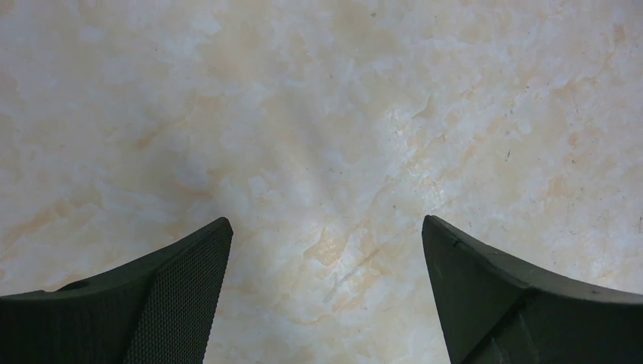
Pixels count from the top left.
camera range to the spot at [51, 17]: 9 in.
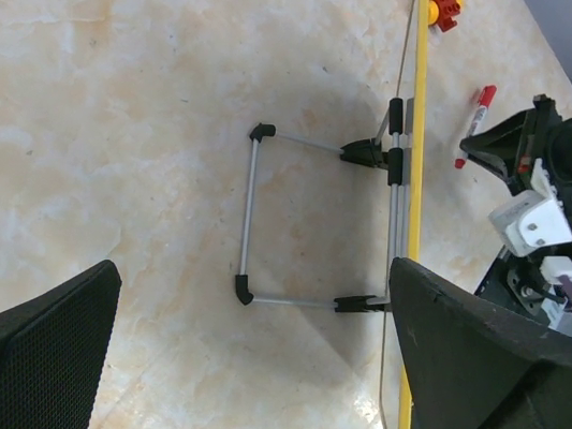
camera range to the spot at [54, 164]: 13 in.
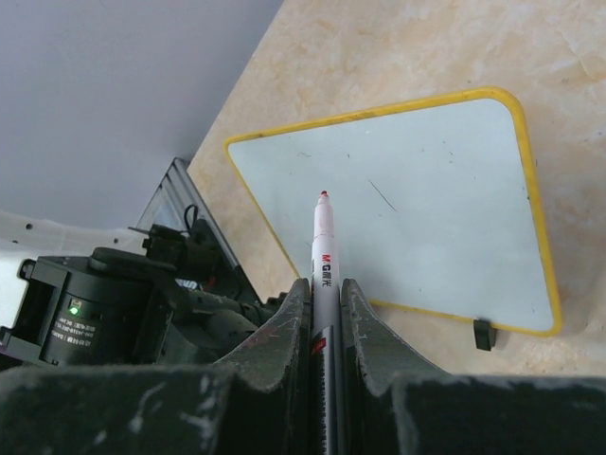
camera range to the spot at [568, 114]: 14 in.
